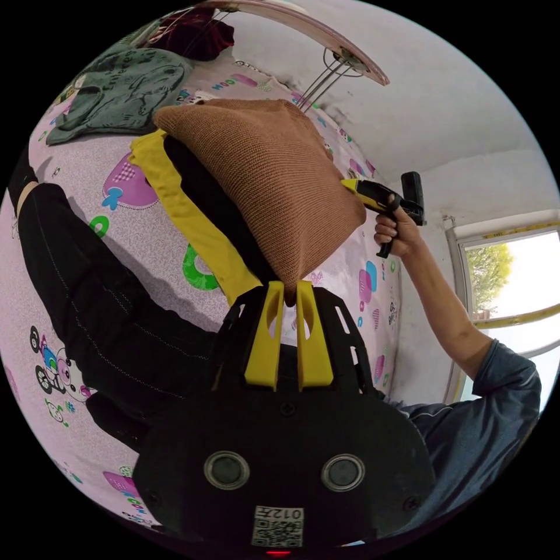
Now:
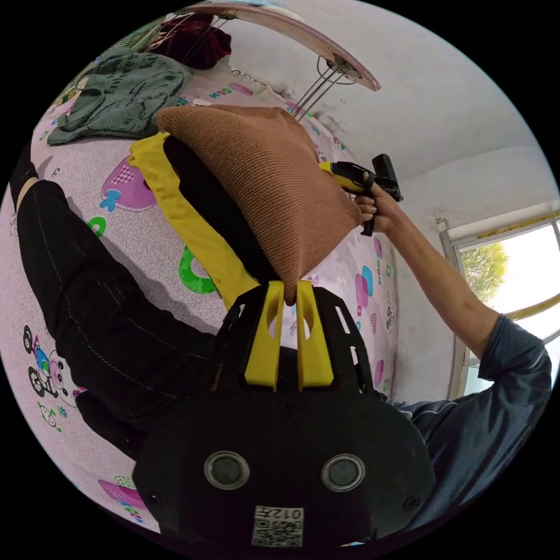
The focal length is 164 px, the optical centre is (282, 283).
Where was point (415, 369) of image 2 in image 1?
[415, 366]
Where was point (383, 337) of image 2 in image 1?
[385, 333]
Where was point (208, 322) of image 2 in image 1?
[212, 318]
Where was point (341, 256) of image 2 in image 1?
[345, 251]
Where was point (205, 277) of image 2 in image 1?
[208, 274]
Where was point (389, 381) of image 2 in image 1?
[390, 376]
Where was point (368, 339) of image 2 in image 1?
[370, 335]
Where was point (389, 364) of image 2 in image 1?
[389, 360]
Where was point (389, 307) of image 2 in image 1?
[392, 302]
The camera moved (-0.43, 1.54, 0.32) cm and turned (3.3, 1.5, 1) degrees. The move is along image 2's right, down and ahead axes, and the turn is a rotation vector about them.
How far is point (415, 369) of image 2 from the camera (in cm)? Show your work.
Match in image 1: (415, 366)
Lens distortion: too large to triangulate
Depth ≈ 97.2 cm
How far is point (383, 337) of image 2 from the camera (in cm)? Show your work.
Match in image 1: (385, 333)
Lens distortion: too large to triangulate
Depth ≈ 96.5 cm
